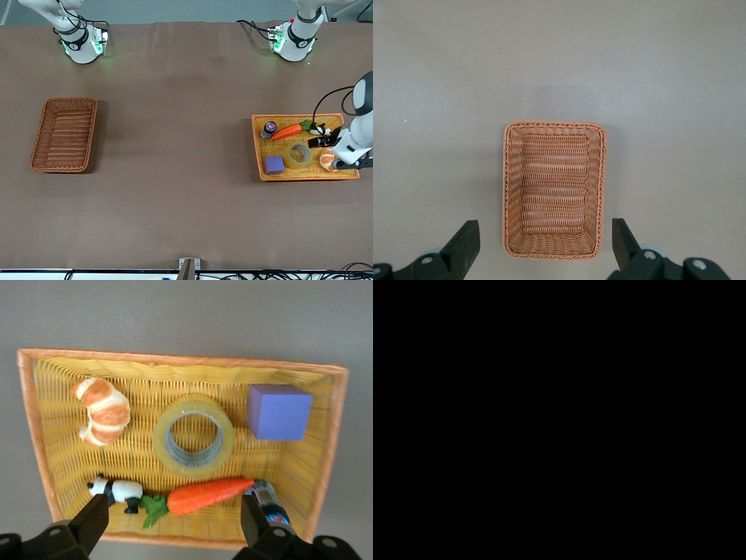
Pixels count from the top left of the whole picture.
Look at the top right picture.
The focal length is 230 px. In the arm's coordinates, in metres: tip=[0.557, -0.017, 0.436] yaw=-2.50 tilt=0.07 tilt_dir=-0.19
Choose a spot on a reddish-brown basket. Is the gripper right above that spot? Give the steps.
Reddish-brown basket: at (554, 190)
Where the gripper would land: (563, 153)
Gap right in the image: about -0.024 m
Gap up in the image: about -0.098 m
Image right, in the arm's axes = (cos(yaw), sin(yaw)) = (cos(-2.50), sin(-2.50)) = (-0.801, -0.598)
Image up, in the arm's axes = (-sin(yaw), cos(yaw)) = (0.598, -0.801)
Move = gap right * image right + gap up * image up = -0.024 * (-0.801, -0.598) + (-0.098) * (0.598, -0.801) = (-0.039, 0.093) m
New position = tip + move = (0.557, -0.017) + (-0.039, 0.093) = (0.518, 0.076) m
Length of the move = sqrt((-0.039)^2 + 0.093^2) = 0.101 m
Lined up (within 0.02 m)? 0.101 >= 0.02, so no
